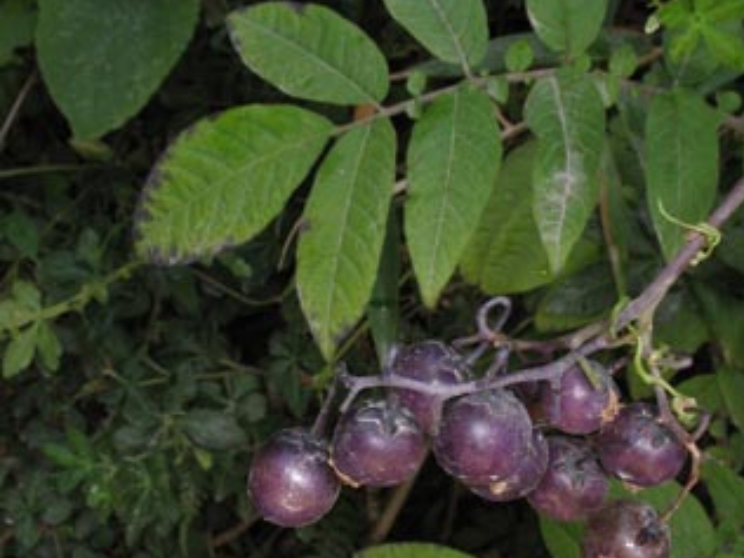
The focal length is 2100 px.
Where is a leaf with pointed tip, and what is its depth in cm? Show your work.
Location: (344, 231)
Opposite edges: (323, 354), (368, 123)
Size in pixels = √((368 − 323)² + (354 − 123)²) = 235 px
Physical size ≈ 3.7 cm
Depth = focal length × physical size / size in pixels = 2100 × 3.7 / 235 = 33.1 cm
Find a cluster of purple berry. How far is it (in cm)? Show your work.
Location: (490, 455)
Opposite edges: (264, 446), (679, 469)
Size in pixels = √((679 − 264)² + (469 − 446)²) = 416 px
Physical size ≈ 6.0 cm
Depth = focal length × physical size / size in pixels = 2100 × 6.0 / 416 = 30.3 cm
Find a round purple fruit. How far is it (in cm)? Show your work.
Location: (293, 479)
Opposite edges: (290, 526), (295, 429)
Size in pixels = √((295 − 290)² + (526 − 429)²) = 97 px
Physical size ≈ 1.4 cm
Depth = focal length × physical size / size in pixels = 2100 × 1.4 / 97 = 30.3 cm
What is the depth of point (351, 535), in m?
0.473
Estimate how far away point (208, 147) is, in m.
0.333
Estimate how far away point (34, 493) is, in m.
0.457
